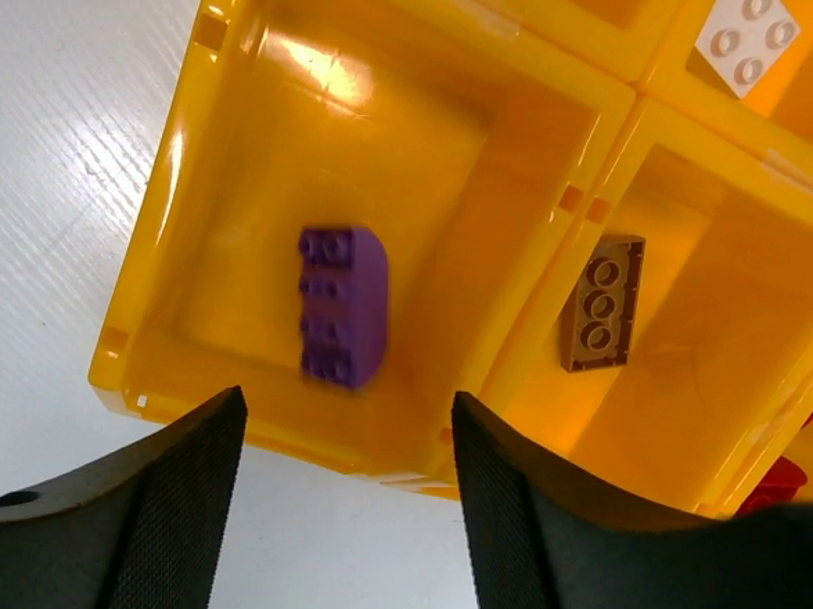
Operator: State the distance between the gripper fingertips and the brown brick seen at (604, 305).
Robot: 16.1 centimeters from the fingertips.
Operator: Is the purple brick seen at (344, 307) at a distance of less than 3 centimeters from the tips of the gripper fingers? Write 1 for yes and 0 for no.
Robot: 0
